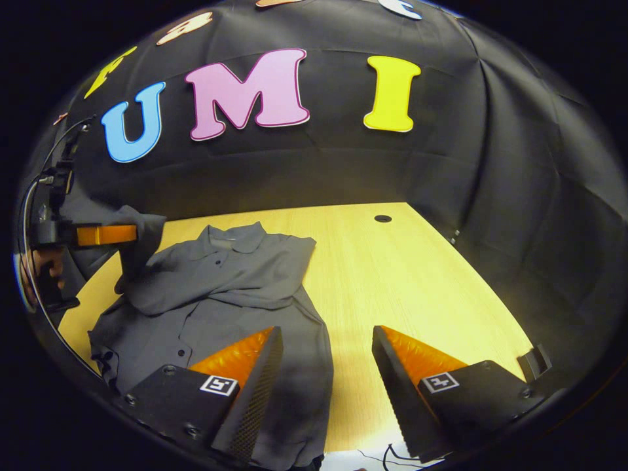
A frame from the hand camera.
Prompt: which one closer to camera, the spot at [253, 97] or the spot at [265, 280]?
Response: the spot at [265, 280]

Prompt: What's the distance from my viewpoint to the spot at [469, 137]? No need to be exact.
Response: 52 cm

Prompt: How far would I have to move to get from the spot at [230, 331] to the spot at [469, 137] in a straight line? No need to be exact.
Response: 92 cm

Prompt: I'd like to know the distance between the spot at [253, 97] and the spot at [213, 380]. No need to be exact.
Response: 65 cm

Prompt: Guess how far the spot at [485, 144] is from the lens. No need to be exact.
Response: 50 cm

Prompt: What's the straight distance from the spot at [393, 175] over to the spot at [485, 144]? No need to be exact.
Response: 41 cm

